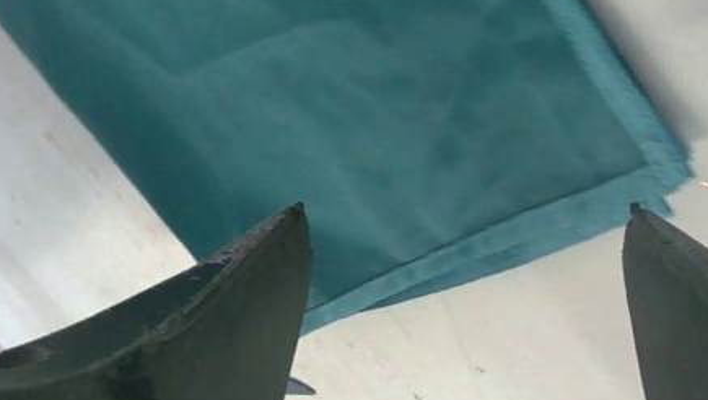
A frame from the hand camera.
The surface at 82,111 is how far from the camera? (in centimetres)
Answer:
37.5 centimetres
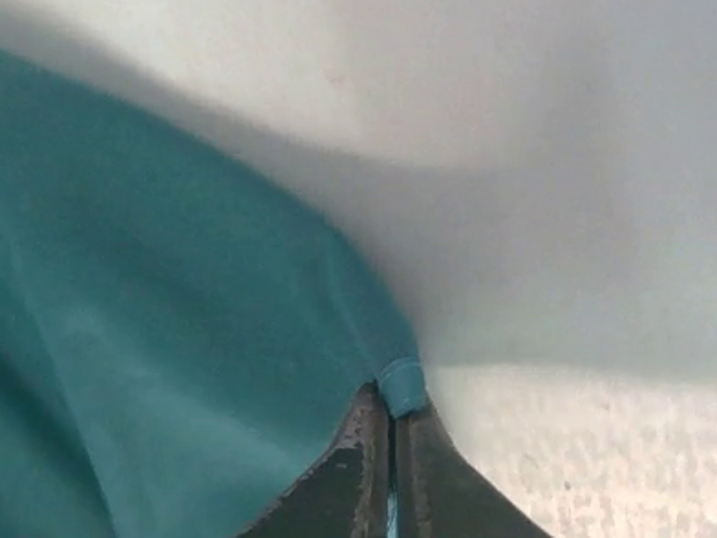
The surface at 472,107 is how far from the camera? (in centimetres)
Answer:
13.6 centimetres
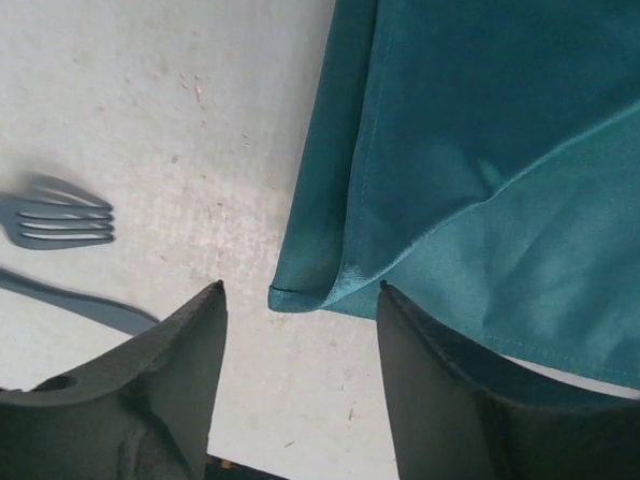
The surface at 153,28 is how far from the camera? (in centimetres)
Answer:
17.1 centimetres
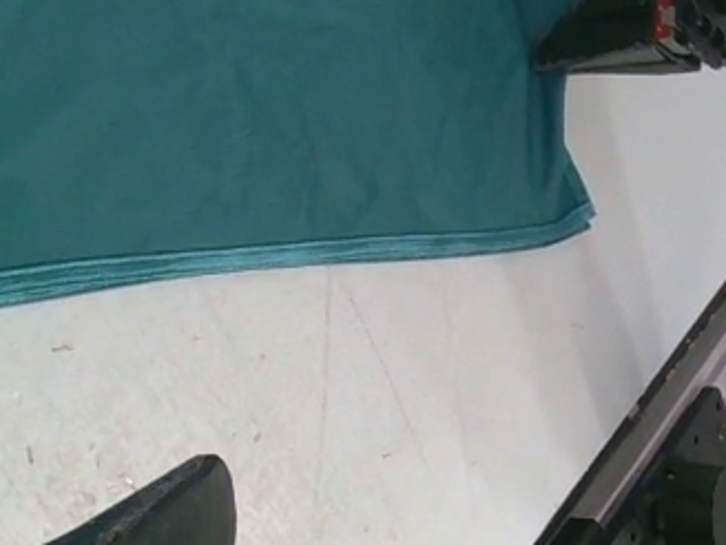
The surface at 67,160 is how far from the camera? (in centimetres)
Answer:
34.1 centimetres
